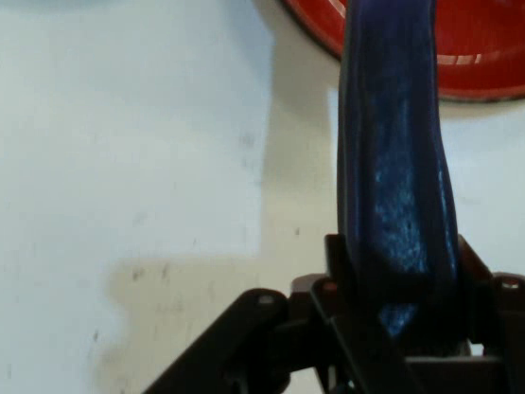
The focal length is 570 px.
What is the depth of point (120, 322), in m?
0.331
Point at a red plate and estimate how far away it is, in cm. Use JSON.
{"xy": [515, 24], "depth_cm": 33.9}
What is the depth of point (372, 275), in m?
0.154
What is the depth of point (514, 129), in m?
0.339
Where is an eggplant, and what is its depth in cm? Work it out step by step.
Location: (397, 223)
Opposite edges: (338, 141), (440, 134)
Span in pixels = √((440 − 338)² + (141 − 134)²) = 102 px
True span ≈ 3.0 cm
Depth = focal length × true span / span in pixels = 570 × 3.0 / 102 = 16.8 cm
